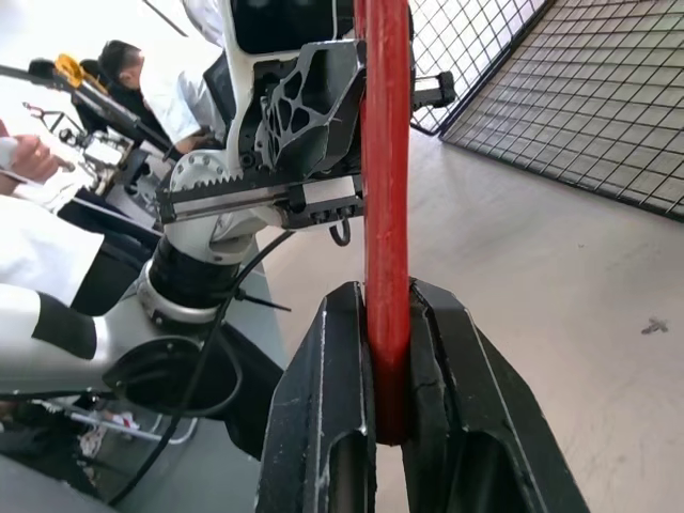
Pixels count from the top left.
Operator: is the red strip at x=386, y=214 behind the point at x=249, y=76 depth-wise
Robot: no
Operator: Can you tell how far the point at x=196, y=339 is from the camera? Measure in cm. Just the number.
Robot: 31.9
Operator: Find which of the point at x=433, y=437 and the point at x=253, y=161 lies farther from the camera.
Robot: point at x=253, y=161
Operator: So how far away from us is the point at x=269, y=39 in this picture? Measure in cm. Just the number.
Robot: 15.3
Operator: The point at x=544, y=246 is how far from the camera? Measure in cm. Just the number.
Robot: 22.7
